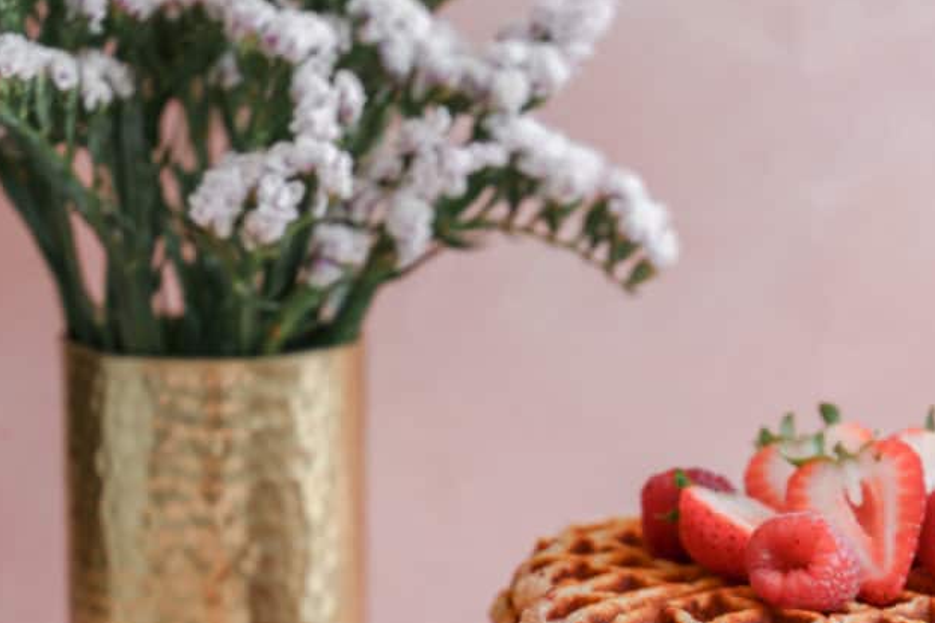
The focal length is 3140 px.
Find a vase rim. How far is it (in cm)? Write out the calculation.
Pixel: (208, 359)
Endpoints: (67, 352), (361, 349)
Span in the image = sqrt((361 - 67)**2 + (352 - 349)**2) = 294 px
True span ~ 8.6 cm
Distance = focal length * true span / span in the image = 3140 * 8.6 / 294 = 91.9 cm
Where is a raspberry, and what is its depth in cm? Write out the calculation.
Pixel: (803, 563)
Endpoints: (750, 540), (857, 586)
Span in the image = sqrt((857 - 750)**2 + (586 - 540)**2) = 116 px
True span ~ 2.7 cm
Distance = focal length * true span / span in the image = 3140 * 2.7 / 116 = 73.1 cm
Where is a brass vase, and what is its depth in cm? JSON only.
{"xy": [217, 564], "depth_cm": 91.9}
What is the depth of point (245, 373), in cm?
90.5
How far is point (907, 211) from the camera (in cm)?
105.9
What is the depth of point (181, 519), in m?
0.915
